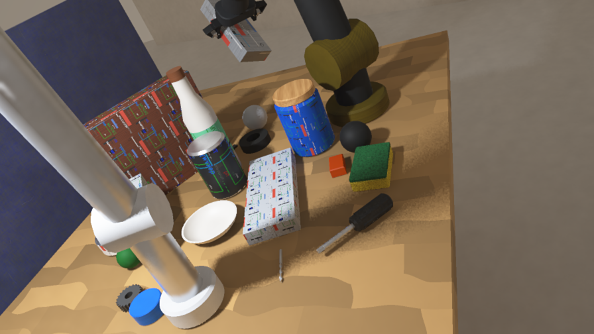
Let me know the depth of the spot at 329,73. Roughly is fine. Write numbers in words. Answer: Eight hundred thirteen millimetres
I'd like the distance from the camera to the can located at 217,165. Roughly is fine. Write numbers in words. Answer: Seven hundred seventy-one millimetres
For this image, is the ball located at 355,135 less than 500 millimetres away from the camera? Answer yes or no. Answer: No
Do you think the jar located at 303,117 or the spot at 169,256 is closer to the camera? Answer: The spot at 169,256
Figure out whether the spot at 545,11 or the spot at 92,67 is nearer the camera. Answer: The spot at 92,67
